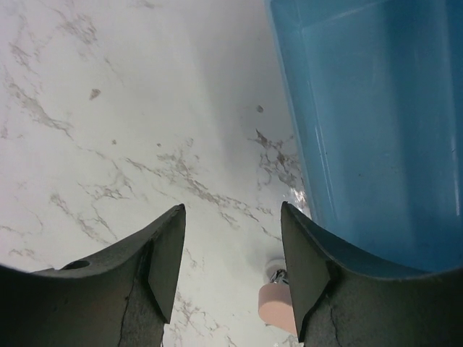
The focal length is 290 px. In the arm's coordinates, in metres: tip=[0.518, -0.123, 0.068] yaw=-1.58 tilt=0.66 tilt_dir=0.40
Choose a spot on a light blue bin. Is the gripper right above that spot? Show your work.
Light blue bin: pixel (372, 68)
Spot straight below the gripper: (255, 181)
Error right in the image: about 0.065 m
Error up in the image: about 0.072 m
Image right, in the arm's axes = (cos(yaw), sin(yaw)) = (cos(-1.58), sin(-1.58)) = (-0.009, -1.000)
Image up, in the arm's axes = (-sin(yaw), cos(yaw)) = (1.000, -0.009)
Move = error right * image right + error up * image up = 0.065 * (-0.009, -1.000) + 0.072 * (1.000, -0.009) = (0.071, -0.066) m
Goal = tip + move = (0.518, -0.123) + (0.071, -0.066) = (0.589, -0.189) m
Distance to move = sqrt(0.071^2 + (-0.066)^2) = 0.097 m
Lined up (within 0.02 m)? 0.097 >= 0.02, so no
